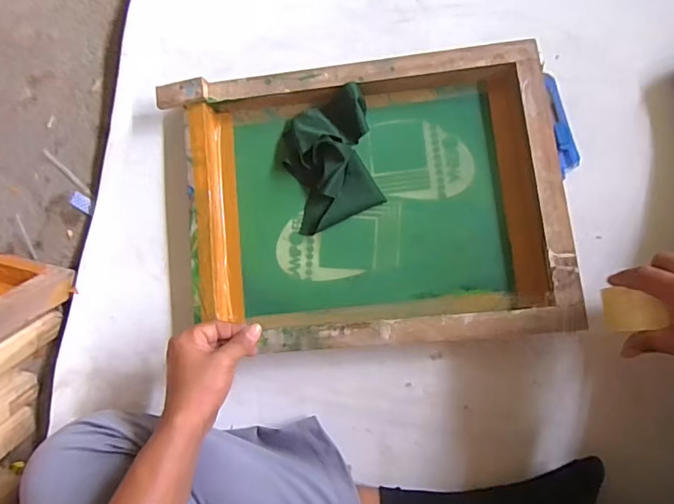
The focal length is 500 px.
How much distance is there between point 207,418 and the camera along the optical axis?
49.5 cm

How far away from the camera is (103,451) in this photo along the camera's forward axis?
0.512 metres

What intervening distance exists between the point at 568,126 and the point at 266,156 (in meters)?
0.390

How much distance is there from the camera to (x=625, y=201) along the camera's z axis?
0.610 m

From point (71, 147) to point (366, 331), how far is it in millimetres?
512

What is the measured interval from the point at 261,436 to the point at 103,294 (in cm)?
28.8

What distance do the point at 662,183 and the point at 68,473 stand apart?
724mm

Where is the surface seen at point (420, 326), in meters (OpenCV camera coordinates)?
(0.098, 0.087, 0.587)

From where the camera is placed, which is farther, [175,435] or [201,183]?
[201,183]

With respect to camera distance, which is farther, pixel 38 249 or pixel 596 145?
pixel 38 249

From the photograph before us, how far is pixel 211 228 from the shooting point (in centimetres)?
64.8

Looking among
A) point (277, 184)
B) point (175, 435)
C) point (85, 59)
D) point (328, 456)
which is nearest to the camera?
point (175, 435)

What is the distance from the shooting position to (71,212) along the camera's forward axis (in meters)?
0.729

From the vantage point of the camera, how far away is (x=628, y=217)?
23.95 inches

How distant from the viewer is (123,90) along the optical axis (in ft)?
2.341

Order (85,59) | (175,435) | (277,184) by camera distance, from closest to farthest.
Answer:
(175,435)
(277,184)
(85,59)

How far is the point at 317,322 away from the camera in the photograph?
61.6 cm

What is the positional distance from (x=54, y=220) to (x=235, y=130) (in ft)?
0.990

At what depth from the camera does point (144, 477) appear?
44.2cm

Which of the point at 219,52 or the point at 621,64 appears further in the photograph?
the point at 219,52

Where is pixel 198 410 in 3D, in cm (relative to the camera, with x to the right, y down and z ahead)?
(-13.5, 15.5, 49.0)

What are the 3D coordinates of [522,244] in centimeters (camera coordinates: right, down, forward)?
(22.7, -0.9, 61.3)

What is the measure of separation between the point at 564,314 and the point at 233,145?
0.463 metres
